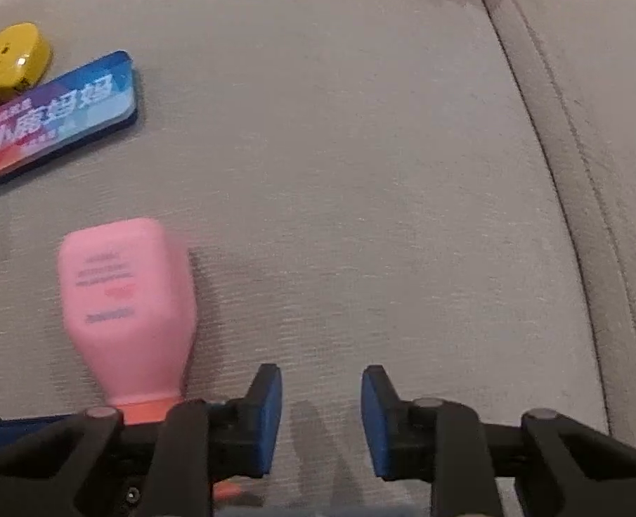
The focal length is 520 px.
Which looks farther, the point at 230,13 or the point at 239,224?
the point at 230,13

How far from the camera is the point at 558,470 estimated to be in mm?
68

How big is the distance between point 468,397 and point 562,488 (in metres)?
0.109

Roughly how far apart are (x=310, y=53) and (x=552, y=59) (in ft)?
0.370

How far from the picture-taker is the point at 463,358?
174 millimetres

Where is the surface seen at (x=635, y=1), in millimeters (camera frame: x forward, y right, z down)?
(217, 167, -137)

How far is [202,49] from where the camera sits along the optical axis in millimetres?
249

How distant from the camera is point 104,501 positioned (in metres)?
0.073

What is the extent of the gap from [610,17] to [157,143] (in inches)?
9.06

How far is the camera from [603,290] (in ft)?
0.564

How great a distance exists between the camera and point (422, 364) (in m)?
0.176

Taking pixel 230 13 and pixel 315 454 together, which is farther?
pixel 230 13

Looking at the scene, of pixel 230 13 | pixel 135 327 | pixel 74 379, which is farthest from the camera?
pixel 230 13

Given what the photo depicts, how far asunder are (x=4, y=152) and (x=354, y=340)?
0.195 meters

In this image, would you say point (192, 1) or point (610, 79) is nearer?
point (610, 79)

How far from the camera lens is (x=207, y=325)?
190 millimetres

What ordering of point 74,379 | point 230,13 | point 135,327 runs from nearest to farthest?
point 135,327 < point 74,379 < point 230,13

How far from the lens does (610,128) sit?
19.4 centimetres

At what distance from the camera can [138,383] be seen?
16.6cm

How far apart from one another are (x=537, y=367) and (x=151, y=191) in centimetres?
17.0

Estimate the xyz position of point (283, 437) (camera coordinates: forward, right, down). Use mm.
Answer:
(174, -12, 61)

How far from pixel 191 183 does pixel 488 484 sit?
7.12 inches

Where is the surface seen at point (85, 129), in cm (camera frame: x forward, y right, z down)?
(22.4, -10.8, -6.0)
